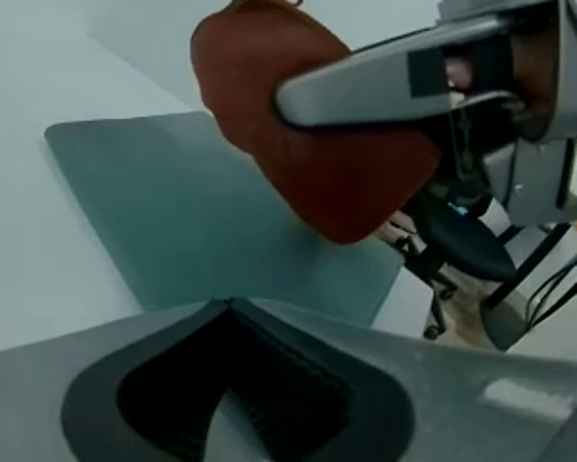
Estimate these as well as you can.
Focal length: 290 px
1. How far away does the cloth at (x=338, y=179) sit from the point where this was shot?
About 14.0 centimeters.
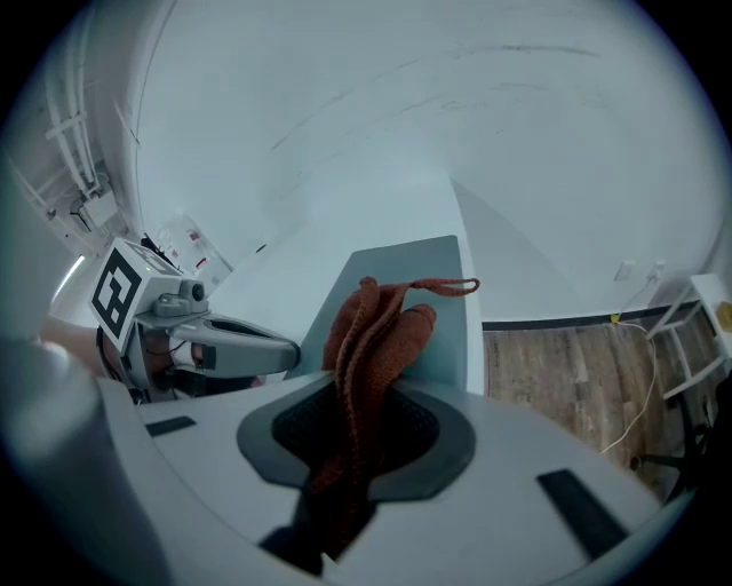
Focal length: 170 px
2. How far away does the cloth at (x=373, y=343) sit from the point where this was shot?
About 9.1 centimeters.
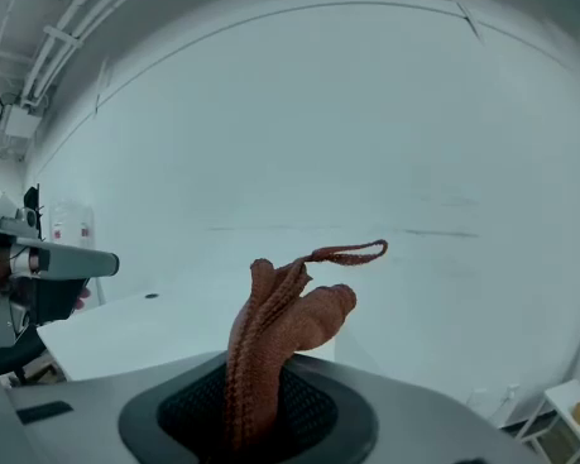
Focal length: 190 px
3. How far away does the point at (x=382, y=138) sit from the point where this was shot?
About 64.0 centimeters.
